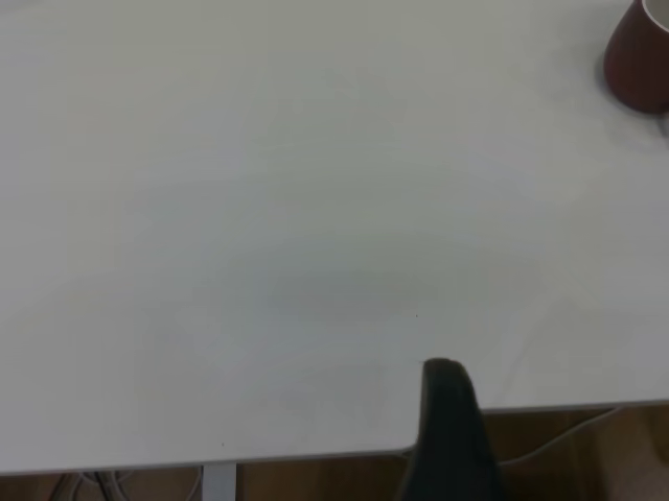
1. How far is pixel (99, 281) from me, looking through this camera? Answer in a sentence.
The z-distance from the camera to pixel (99, 281) is 50.0 cm.
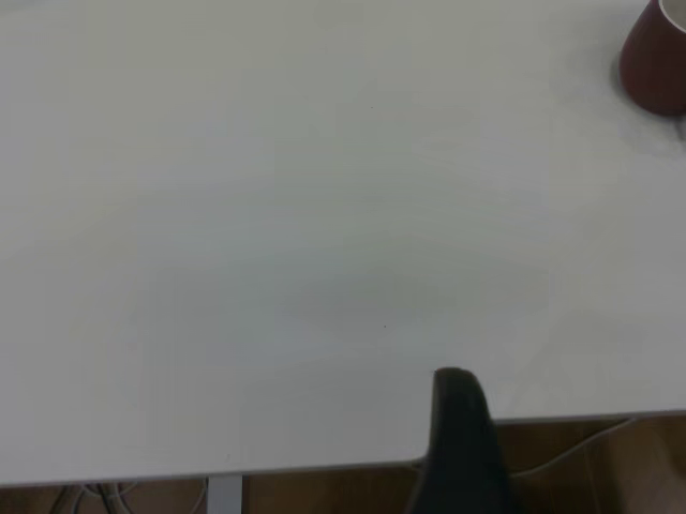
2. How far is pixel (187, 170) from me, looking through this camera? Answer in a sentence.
The z-distance from the camera to pixel (187, 170) is 54.3 cm.
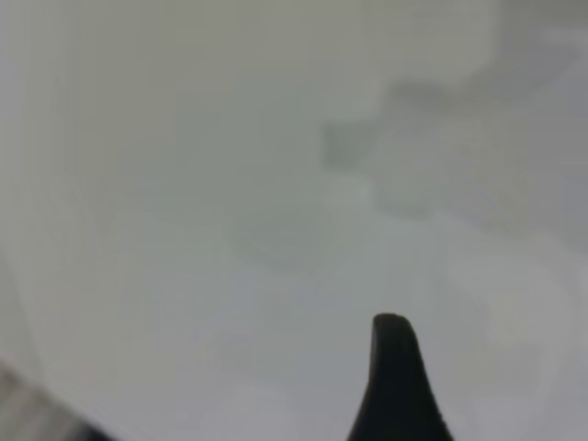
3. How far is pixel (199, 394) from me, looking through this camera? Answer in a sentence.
The z-distance from the camera to pixel (199, 394) is 35.7 cm.
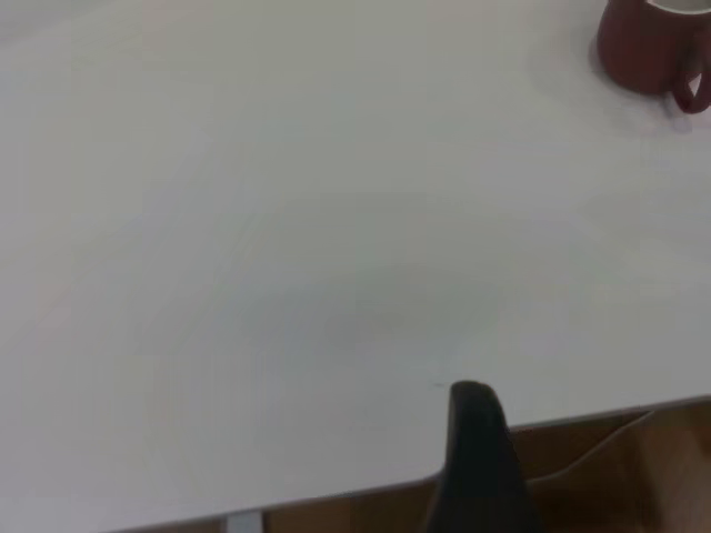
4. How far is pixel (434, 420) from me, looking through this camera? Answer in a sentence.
The z-distance from the camera to pixel (434, 420) is 11.0 cm.
